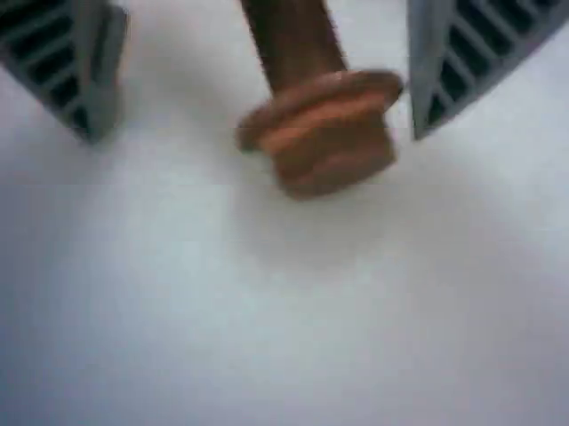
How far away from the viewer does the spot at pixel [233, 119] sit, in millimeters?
Roughly 127 millimeters from the viewpoint.
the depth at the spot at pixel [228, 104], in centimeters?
Around 12.5 centimeters.
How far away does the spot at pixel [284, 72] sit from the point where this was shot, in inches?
That's 3.0 inches.
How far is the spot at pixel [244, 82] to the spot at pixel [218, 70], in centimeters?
approx 0.8 centimeters
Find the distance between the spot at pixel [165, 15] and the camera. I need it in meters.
0.113 meters or so.
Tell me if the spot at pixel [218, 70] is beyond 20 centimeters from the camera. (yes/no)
No
